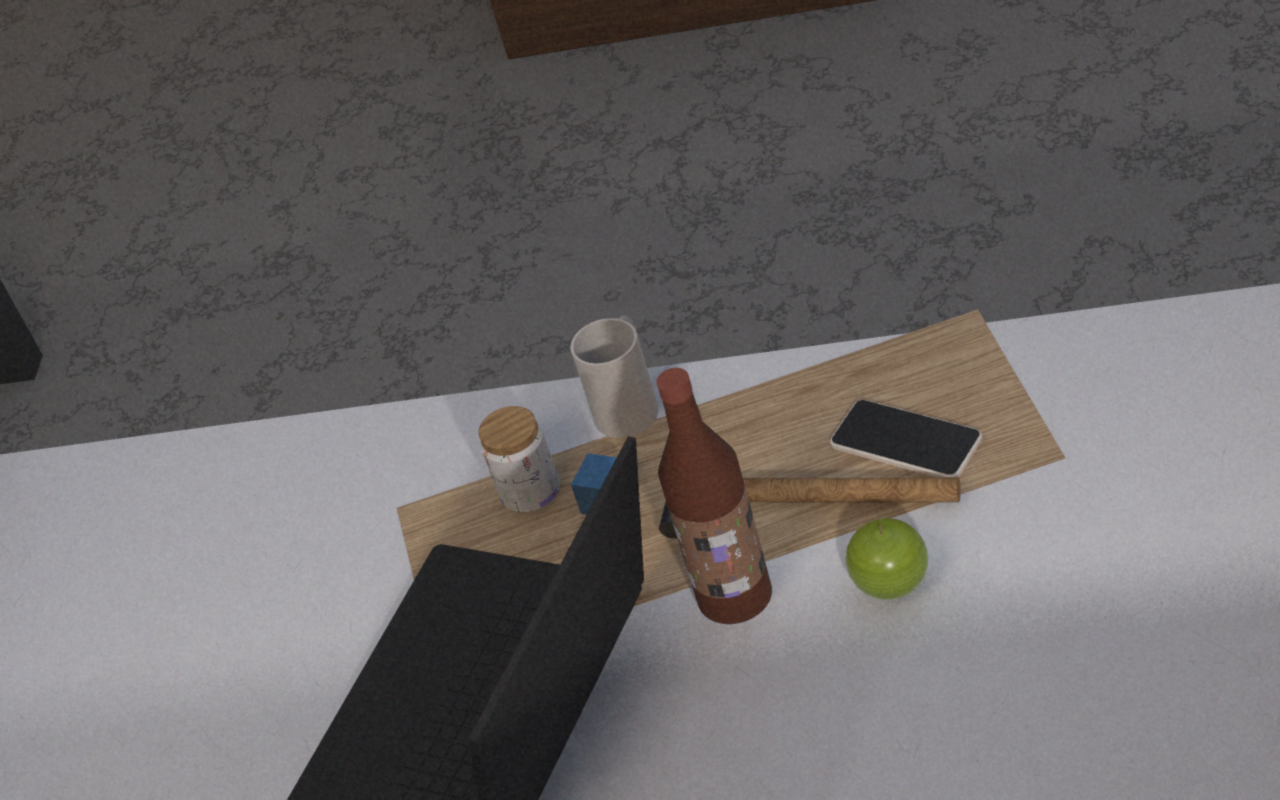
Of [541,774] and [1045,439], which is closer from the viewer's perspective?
[541,774]

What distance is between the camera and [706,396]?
2380mm

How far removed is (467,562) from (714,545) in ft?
1.053

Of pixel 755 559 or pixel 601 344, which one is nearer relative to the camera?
pixel 755 559

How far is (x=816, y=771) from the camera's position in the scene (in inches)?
78.57

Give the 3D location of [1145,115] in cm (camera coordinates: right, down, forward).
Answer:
(81.9, -46.1, 353.7)

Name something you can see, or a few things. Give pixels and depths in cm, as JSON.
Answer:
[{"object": "laptop", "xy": [466, 655], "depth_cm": 216.9}, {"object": "phone", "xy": [906, 439], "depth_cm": 225.6}]

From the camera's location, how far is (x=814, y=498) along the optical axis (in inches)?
87.27

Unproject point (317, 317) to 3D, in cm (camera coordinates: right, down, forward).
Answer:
(-53.6, -13.7, 363.0)

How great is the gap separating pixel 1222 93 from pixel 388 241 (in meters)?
1.405

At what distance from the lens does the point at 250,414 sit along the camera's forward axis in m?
3.491

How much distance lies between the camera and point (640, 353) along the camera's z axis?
2.315 meters

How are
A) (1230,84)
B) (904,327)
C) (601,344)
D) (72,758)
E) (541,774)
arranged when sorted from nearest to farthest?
1. (541,774)
2. (72,758)
3. (601,344)
4. (904,327)
5. (1230,84)

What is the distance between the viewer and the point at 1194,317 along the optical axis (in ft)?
7.559

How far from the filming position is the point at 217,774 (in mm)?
2148

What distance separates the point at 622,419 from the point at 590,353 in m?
0.080

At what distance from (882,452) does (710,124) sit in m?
1.618

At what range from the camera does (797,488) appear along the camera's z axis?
2219 mm
